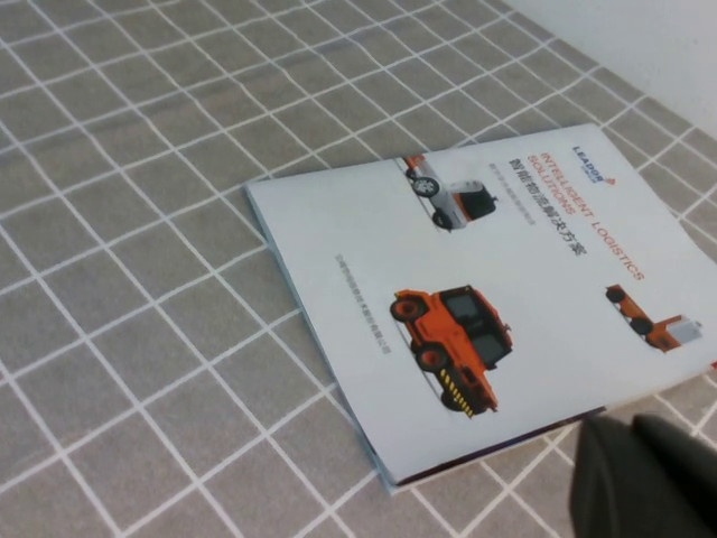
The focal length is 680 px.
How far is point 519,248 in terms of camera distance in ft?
1.473

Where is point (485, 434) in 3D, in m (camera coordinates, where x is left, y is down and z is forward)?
(-0.068, 0.079, 0.359)

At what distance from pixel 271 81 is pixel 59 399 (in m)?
0.284

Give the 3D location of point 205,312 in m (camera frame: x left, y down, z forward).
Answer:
(0.082, 0.016, 0.372)

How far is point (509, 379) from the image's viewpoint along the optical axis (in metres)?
0.383

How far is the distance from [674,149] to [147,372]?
0.452 m

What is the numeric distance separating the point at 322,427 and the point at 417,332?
0.271 feet

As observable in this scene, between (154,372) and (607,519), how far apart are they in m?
0.281

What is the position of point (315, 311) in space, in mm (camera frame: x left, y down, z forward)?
(23, 16, 384)

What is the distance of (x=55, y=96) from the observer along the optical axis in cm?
44.8

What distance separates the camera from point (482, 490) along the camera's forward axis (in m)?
0.342

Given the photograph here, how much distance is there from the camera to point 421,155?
0.486 meters

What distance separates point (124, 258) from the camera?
38.2 centimetres

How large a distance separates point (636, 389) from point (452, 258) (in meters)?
0.132

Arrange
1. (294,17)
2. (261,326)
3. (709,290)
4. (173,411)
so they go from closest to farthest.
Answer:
(173,411) → (261,326) → (709,290) → (294,17)

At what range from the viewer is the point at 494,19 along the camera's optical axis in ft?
2.058

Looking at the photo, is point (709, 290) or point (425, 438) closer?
point (425, 438)

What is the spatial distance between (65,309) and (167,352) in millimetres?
58

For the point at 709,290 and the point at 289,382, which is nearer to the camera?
the point at 289,382

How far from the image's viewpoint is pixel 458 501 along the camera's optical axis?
336 millimetres

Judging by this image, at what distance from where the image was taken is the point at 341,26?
1.865ft

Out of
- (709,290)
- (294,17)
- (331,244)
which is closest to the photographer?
(331,244)

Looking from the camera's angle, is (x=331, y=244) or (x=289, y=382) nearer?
(x=289, y=382)
